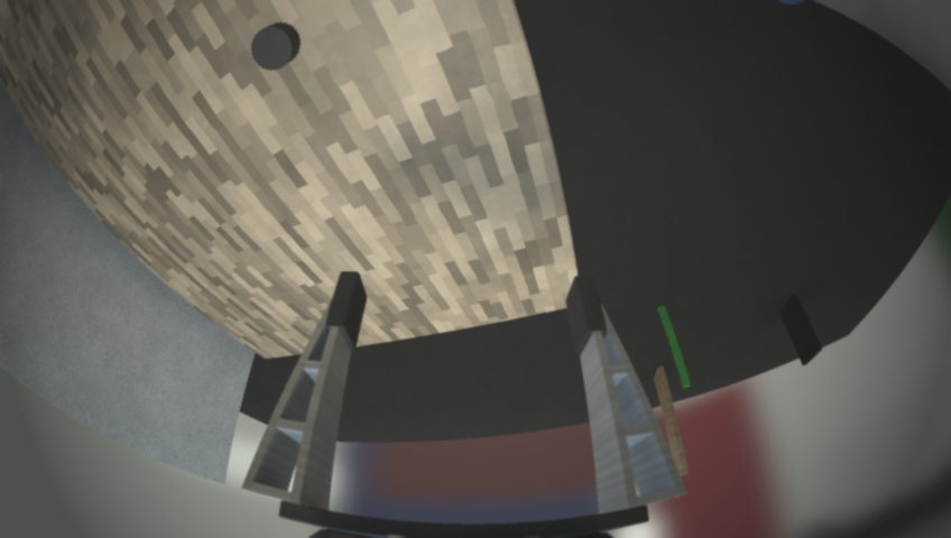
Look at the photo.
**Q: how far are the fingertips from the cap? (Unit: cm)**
22.6

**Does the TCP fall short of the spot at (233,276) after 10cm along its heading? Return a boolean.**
true

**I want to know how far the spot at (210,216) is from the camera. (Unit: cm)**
32.7

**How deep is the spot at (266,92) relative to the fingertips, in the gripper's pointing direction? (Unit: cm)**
17.3

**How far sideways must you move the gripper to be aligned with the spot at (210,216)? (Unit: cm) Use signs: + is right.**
-31.2

